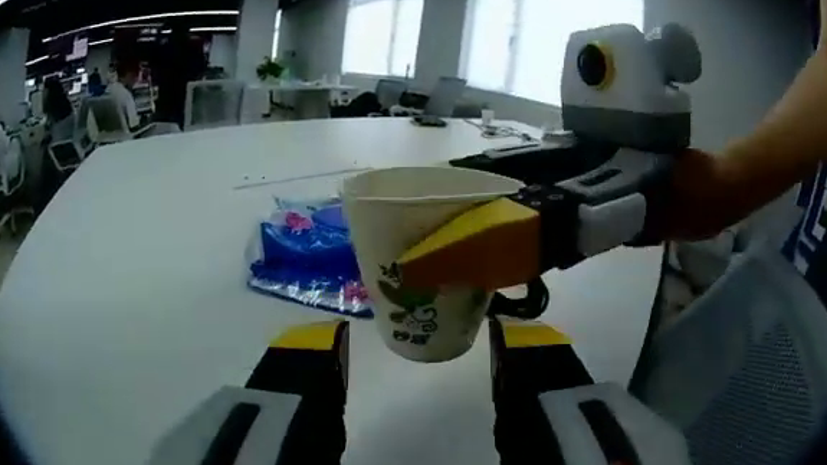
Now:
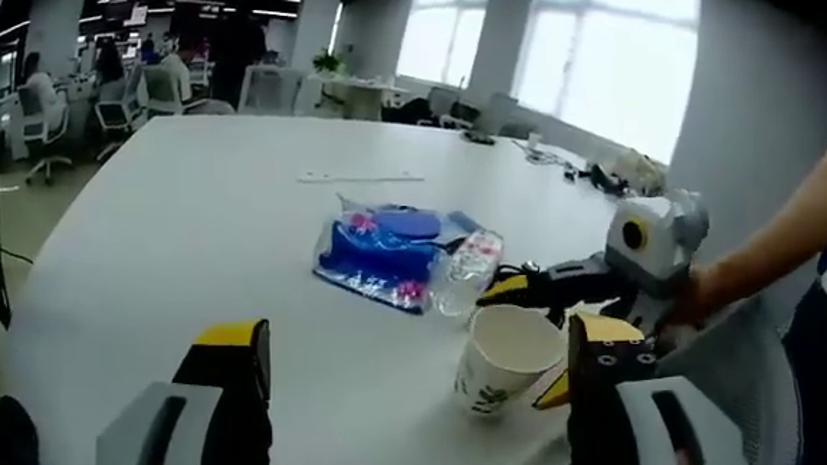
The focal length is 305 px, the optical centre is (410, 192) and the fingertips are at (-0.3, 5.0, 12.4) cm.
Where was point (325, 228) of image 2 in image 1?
[255, 233]
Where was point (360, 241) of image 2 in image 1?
[295, 242]
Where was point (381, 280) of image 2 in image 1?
[324, 283]
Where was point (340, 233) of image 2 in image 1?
[270, 236]
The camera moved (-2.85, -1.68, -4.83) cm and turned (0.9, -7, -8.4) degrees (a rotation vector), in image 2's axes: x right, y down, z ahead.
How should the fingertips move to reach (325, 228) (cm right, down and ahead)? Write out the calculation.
Match in image 1: (255, 233)
Lens distortion: too large to triangulate
Estimated depth ≈ 34.8 cm
Right of the camera ≈ -9.9 cm
Down from the camera ≈ 4.2 cm
Offset = (right, down, depth) - fingertips = (-9.9, 4.2, 34.8) - (-0.3, 5.0, 12.4) = (-9.6, -0.8, 22.4) cm
Would closing now pinch that exact spot? no
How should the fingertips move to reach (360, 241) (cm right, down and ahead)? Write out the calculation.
Match in image 1: (295, 242)
Lens distortion: too large to triangulate
Estimated depth ≈ 34.9 cm
Right of the camera = (x - centre x) * depth / focal length = (360 - 410) * 34.9 / 305 = -5.7 cm
Down from the camera = (y - centre y) * depth / focal length = (241 - 192) * 34.9 / 305 = 5.6 cm
Offset = (right, down, depth) - fingertips = (-5.7, 5.6, 34.9) - (-0.3, 5.0, 12.4) = (-5.4, 0.6, 22.5) cm
Would closing now pinch that exact spot? no
